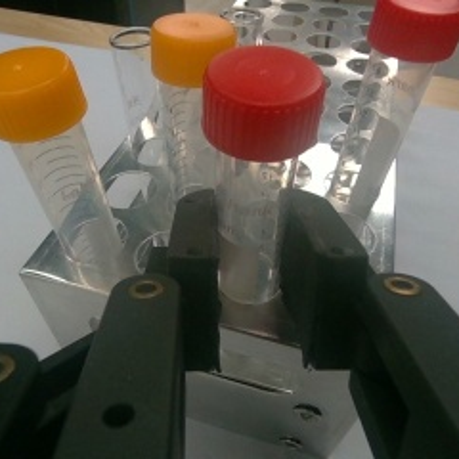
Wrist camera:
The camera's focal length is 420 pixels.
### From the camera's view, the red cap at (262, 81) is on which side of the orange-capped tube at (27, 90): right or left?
Right.

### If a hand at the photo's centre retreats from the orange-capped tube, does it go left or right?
Right.

